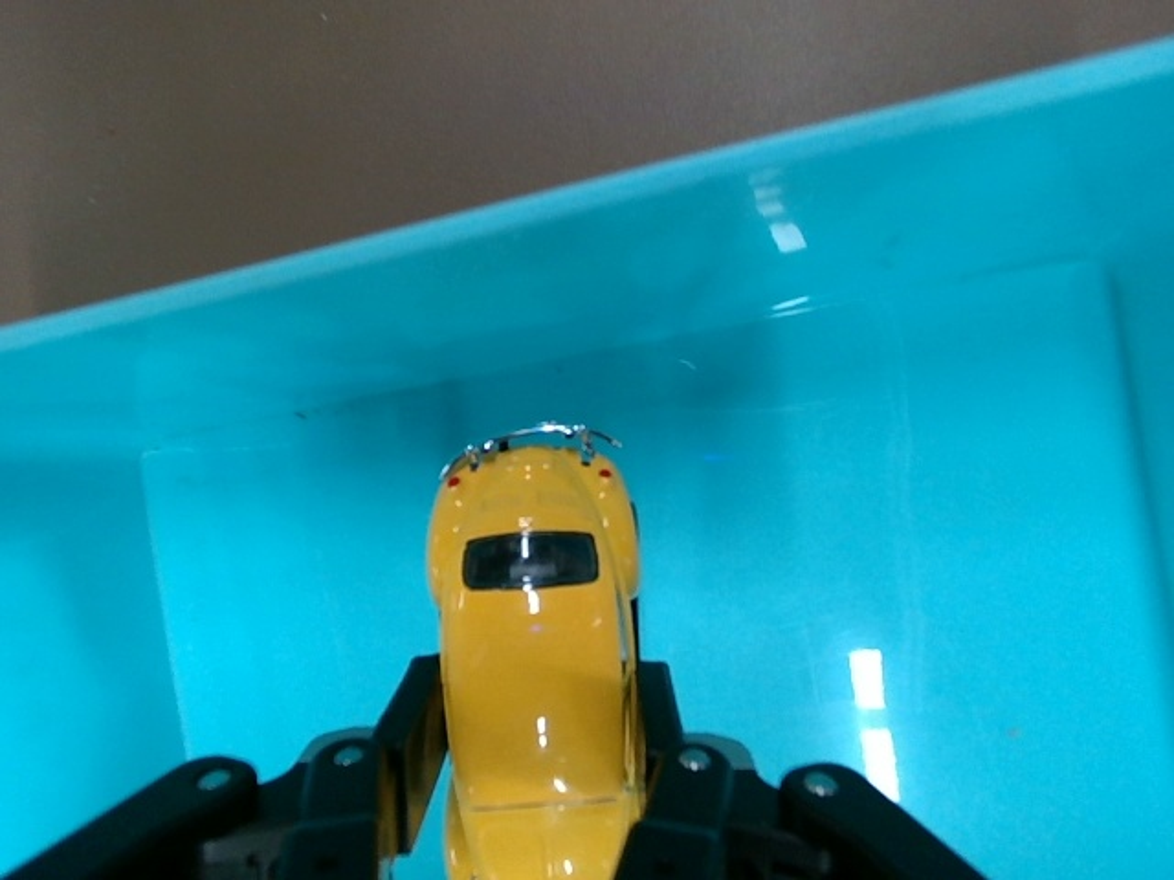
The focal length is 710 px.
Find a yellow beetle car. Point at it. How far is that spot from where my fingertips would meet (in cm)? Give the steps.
Where the fingertips would meet: pixel (544, 701), depth ≈ 16.4 cm
Yellow beetle car: pixel (532, 536), depth ≈ 14.5 cm
Forward = object depth − fingertip depth = 14.5 − 16.4 = -1.9 cm
Right of the fingertips ≈ -0.1 cm
Down from the fingertips ≈ -4.1 cm
Straight-line distance = √(forward² + right² + down²) = √((-1.9)² + (-0.1)² + (-4.1)²) = 4.5 cm
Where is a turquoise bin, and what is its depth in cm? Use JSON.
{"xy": [870, 343], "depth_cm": 19.2}
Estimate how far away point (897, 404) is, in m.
0.191
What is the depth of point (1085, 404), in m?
0.182
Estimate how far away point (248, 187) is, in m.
0.229
